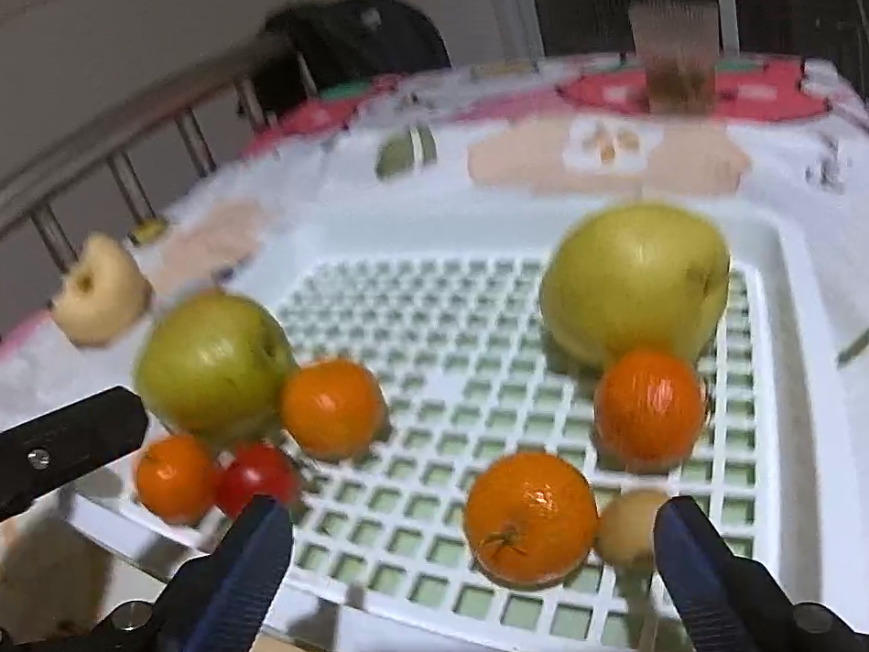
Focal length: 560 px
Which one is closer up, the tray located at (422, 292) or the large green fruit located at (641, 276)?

The large green fruit.

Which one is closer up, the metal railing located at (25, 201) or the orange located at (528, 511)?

The orange.

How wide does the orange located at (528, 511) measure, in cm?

3.9 cm.

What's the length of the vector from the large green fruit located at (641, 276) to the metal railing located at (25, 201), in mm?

666 mm.

